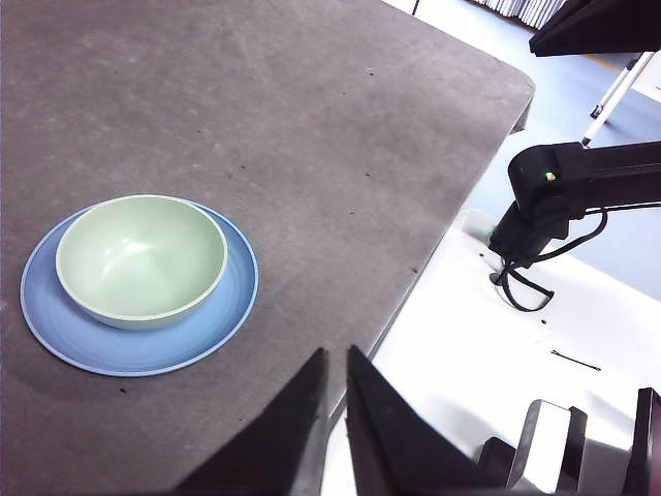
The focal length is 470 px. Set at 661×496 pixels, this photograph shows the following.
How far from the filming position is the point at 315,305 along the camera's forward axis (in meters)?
0.483

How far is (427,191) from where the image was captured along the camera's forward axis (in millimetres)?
643

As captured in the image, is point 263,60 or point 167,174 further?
point 263,60

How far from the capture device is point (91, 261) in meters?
0.434

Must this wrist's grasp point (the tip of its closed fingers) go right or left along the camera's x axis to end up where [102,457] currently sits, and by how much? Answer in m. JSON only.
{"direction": "left", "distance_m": 0.178}

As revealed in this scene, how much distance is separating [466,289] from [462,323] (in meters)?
0.048

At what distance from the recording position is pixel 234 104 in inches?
26.35

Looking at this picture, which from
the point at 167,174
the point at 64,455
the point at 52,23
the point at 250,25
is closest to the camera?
the point at 64,455

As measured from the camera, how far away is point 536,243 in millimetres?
539

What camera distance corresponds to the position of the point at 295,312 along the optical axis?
0.473 meters

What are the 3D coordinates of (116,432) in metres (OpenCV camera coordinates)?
(-0.173, 0.143, 0.367)

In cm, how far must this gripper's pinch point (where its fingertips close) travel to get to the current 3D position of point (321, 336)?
34.4

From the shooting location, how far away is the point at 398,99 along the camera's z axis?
30.62 inches

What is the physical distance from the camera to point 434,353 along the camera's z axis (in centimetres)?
48.1

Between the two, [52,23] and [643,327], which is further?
[52,23]

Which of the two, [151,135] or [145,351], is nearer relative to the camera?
[145,351]

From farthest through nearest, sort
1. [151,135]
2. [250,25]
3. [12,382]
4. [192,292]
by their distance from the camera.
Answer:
[250,25]
[151,135]
[192,292]
[12,382]

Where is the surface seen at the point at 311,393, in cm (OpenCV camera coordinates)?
(-0.6, 3.0, 9.6)

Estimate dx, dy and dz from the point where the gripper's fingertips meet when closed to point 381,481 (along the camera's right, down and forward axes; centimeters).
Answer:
(0.6, 0.8, -4.8)

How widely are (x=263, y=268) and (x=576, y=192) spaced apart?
0.326 metres

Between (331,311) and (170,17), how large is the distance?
0.601 m

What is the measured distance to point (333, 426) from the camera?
41.1cm

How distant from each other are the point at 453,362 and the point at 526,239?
6.79 inches

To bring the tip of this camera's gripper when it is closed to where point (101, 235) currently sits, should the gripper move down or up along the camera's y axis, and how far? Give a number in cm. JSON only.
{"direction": "up", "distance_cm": 4.2}

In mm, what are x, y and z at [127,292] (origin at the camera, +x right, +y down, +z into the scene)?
(-197, 42, 441)

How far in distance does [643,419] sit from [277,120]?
0.545 metres

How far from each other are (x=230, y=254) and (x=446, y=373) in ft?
0.824
